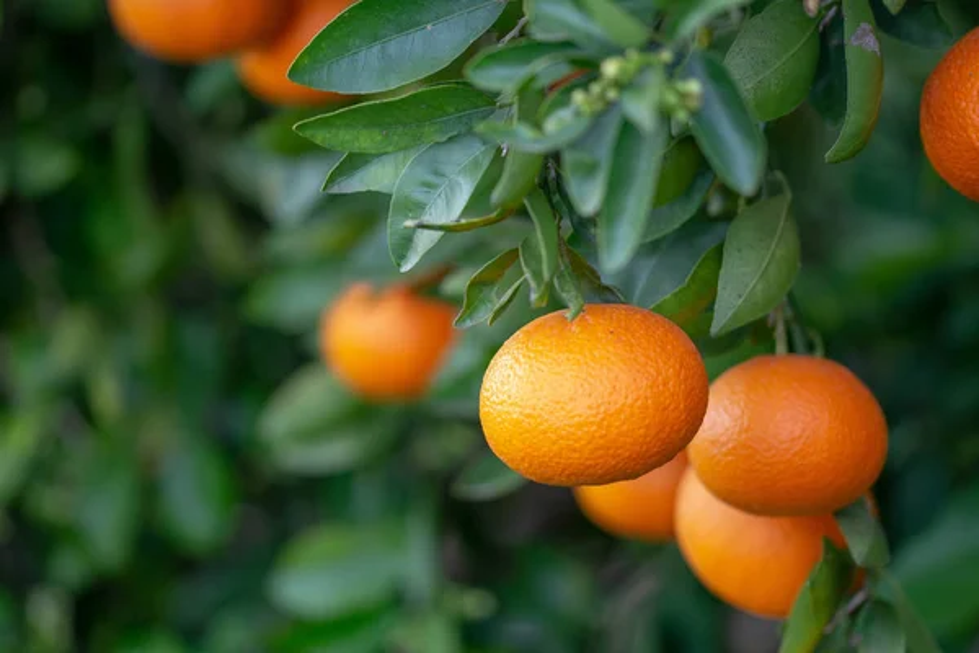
Does the orange at pixel x=593, y=395 measure less than 40 mm from side to side?
no
Quick check: how far is the green leaf at pixel x=400, y=119 from the orange at pixel x=593, y=395 in millimetres?
114 mm
How far off is the green leaf at pixel x=400, y=119 from whoever took this picture in millimetres?
582 mm
What would a ruler say the green leaf at pixel x=400, y=119 is, lengthwise in millimetres?
64 mm
